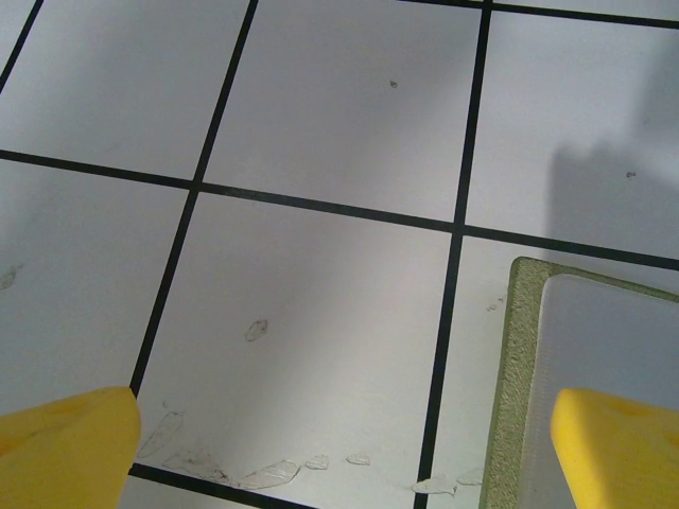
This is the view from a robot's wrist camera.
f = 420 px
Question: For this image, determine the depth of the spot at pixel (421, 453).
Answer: 13.1 centimeters, roughly.

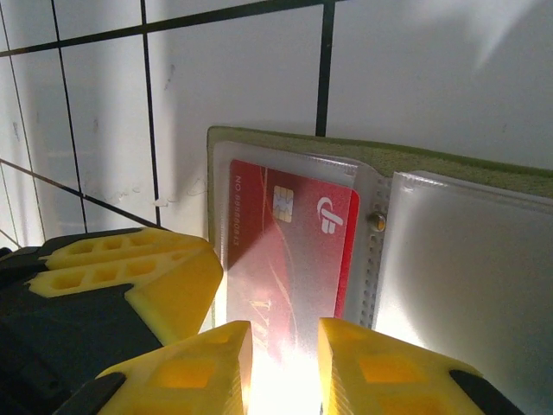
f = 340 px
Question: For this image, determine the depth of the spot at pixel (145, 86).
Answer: 16.8 centimeters, roughly.

